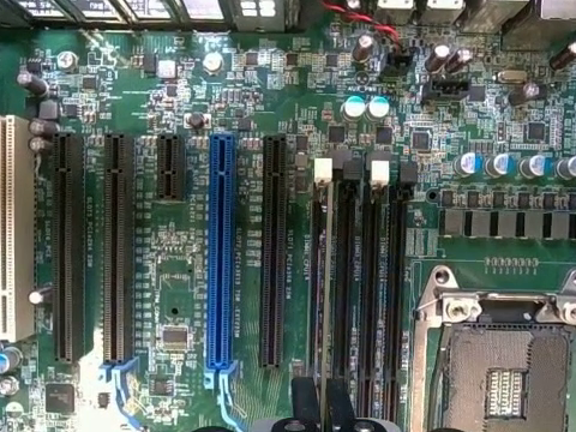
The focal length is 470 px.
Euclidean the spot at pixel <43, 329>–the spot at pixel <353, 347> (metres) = 0.127
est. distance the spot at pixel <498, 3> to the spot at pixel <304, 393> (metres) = 0.146
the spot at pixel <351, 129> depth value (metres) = 0.191
